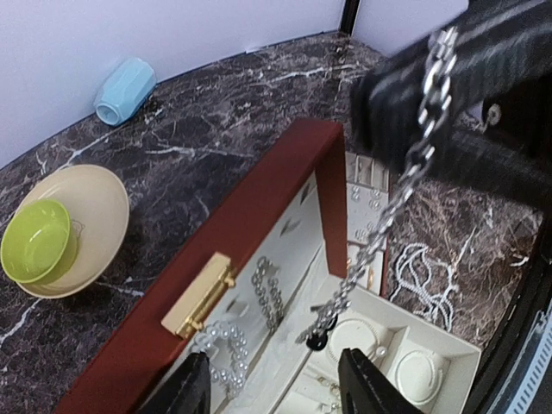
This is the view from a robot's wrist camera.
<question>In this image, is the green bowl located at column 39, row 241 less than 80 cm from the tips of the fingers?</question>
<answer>yes</answer>
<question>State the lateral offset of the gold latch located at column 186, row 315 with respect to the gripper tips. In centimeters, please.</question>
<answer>left by 2.9 cm</answer>
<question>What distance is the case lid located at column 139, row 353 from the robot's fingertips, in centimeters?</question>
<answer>approximately 4.7 cm</answer>
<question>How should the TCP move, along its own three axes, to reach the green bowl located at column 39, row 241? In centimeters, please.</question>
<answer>left by 30.5 cm, down by 7.8 cm and forward by 19.8 cm</answer>
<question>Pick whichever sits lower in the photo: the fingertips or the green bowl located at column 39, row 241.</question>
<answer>the fingertips</answer>
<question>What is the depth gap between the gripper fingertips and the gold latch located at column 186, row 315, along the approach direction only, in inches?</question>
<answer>approximately 0.2 in</answer>
